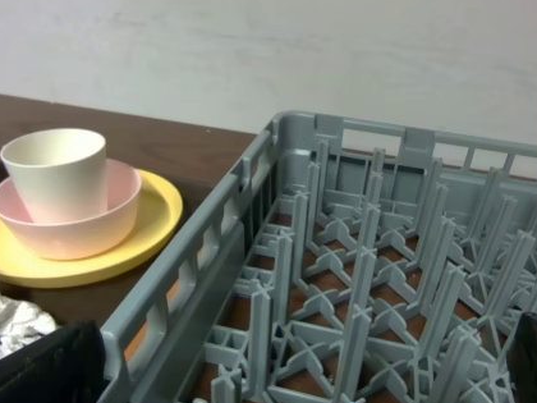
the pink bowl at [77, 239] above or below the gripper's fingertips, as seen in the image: above
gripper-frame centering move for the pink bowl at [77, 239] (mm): left 179, down 95
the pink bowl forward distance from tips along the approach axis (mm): 215
